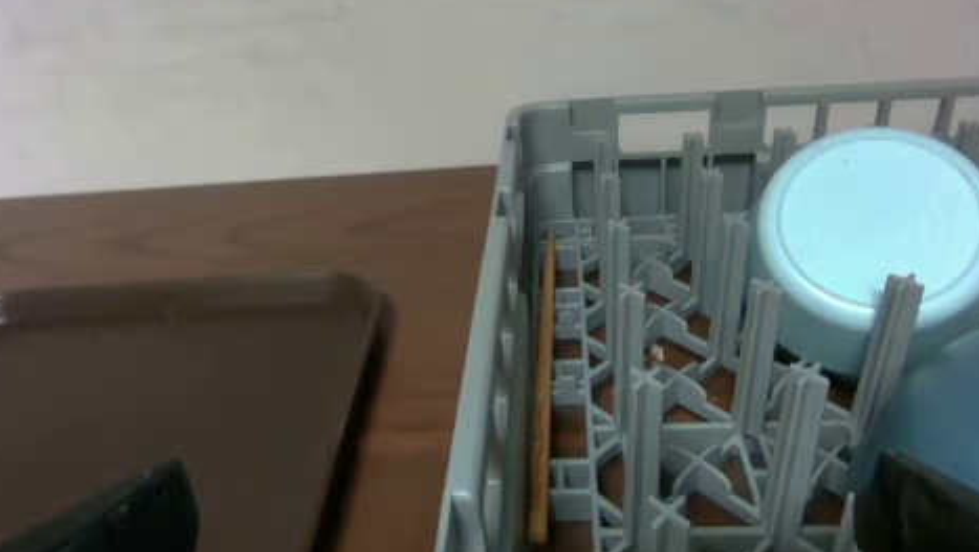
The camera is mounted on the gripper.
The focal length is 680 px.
Q: how far r the fingers from the wooden stick seen at x=544, y=393
Measure in cm.
A: About 23.1 cm
Q: Give the depth of the light-blue bowl seen at x=881, y=236 relative to the camera. Measure in cm.
A: About 29.0 cm
Q: Where is the light-blue bowl seen at x=881, y=236 left-right relative to the gripper fingers, and how far, in cm?
A: Right 15.5 cm
